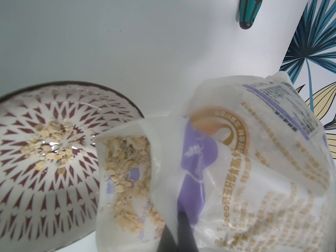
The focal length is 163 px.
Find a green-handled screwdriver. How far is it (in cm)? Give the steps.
Pixel: (249, 4)
Edge pixels: (239, 2), (260, 6)
Span in pixels = sqrt((260 - 239)**2 + (6 - 2)**2) = 21 px
Physical span ~ 3.2 cm
Depth = focal length * physical span / span in pixels = 163 * 3.2 / 21 = 24.8 cm
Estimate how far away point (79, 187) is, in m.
0.15
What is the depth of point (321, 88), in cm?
49.6
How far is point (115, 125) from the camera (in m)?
0.15
